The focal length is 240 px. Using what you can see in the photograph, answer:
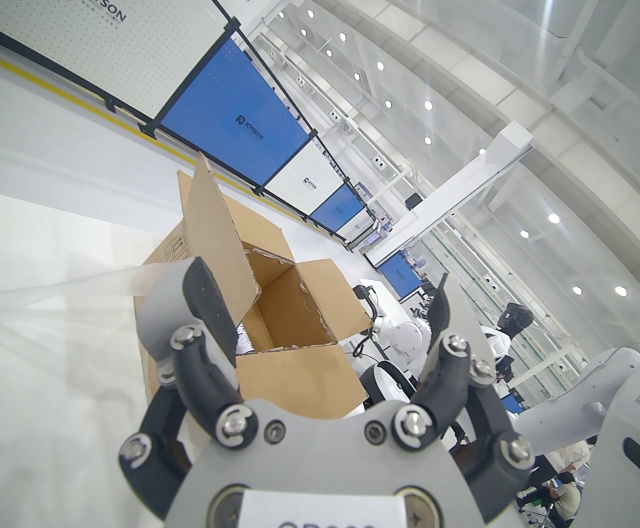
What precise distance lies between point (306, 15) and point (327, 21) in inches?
41.25

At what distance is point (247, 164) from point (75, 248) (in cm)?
290.4

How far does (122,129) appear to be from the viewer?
67.96 inches

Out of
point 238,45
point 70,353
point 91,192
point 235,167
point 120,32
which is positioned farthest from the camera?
point 235,167

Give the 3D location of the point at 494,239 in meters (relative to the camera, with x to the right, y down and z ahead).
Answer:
(6.278, -0.924, 8.722)

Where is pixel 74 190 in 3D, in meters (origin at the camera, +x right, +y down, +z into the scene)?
(-1.247, -0.366, 1.099)

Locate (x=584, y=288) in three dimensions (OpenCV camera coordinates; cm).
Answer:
(864.2, 81.5, 733.9)

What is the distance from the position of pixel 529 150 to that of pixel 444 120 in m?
2.81

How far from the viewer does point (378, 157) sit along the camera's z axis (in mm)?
8821

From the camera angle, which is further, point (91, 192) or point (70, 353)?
point (91, 192)

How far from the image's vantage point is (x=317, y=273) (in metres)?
0.63

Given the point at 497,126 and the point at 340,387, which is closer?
the point at 340,387

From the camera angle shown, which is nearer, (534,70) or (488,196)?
(534,70)

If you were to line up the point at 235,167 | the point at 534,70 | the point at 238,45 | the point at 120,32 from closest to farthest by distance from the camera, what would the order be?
the point at 120,32, the point at 238,45, the point at 235,167, the point at 534,70

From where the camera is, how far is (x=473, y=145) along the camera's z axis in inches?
298.15

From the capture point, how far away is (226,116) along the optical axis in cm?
231.4

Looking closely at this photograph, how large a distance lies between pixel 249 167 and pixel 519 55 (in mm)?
8412

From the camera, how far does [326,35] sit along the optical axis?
8696 mm

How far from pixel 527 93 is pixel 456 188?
10.468 ft

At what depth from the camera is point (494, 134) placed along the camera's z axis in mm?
7067

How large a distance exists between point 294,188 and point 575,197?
775.5 cm

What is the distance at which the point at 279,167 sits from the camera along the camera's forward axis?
3.26m

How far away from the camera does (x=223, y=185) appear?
2672 mm
